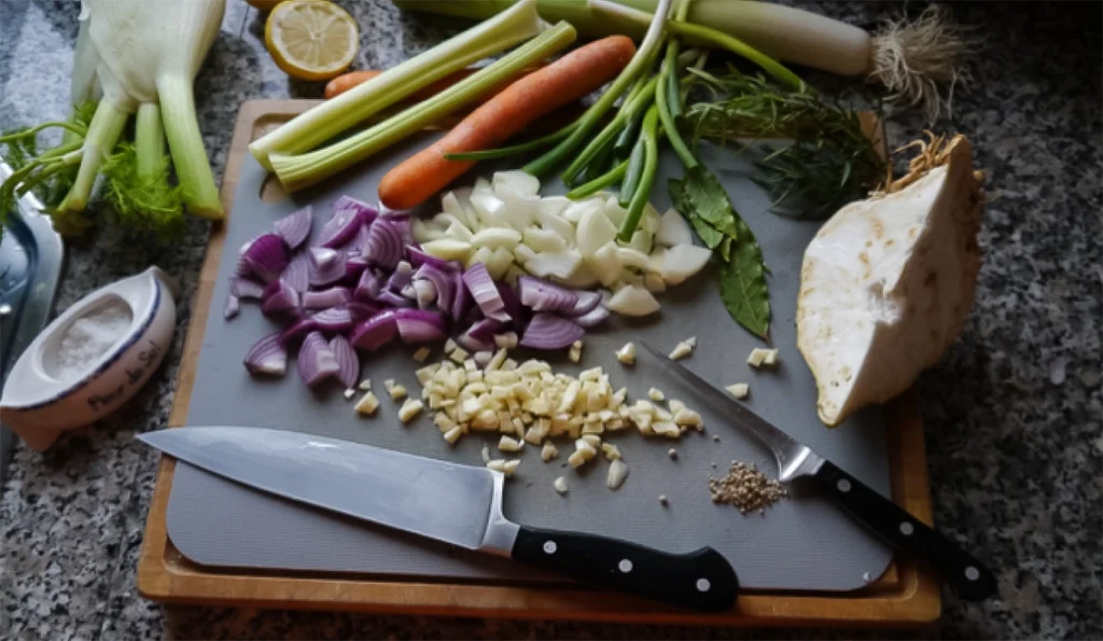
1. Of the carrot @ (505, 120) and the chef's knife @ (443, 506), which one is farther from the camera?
The carrot.
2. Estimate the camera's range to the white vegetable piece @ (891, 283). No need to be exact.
Approximately 70cm.
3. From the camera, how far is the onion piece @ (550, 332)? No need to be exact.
Approximately 76cm.
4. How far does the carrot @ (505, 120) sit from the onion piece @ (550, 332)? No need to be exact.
Approximately 15cm.
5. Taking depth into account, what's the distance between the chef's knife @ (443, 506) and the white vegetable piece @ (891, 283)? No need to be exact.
Approximately 27cm.
